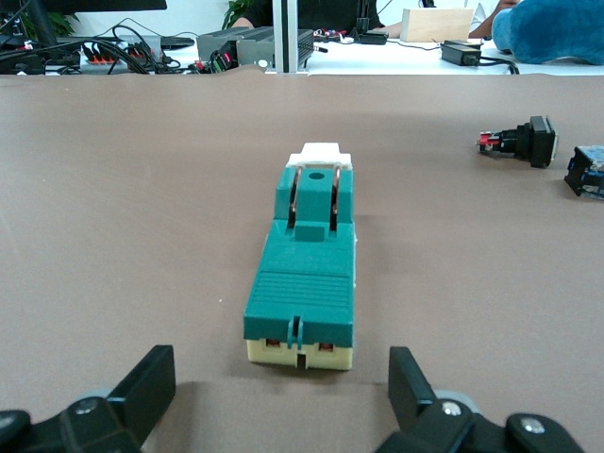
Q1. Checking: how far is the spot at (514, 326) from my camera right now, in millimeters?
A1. roughly 176 mm

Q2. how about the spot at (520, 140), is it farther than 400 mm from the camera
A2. no

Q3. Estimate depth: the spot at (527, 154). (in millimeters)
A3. roughly 337 mm

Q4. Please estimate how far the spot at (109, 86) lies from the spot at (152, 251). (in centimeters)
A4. roughly 54.8 cm

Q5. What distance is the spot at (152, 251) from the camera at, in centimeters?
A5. roughly 22.9 cm

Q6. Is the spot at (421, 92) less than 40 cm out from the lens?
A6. no

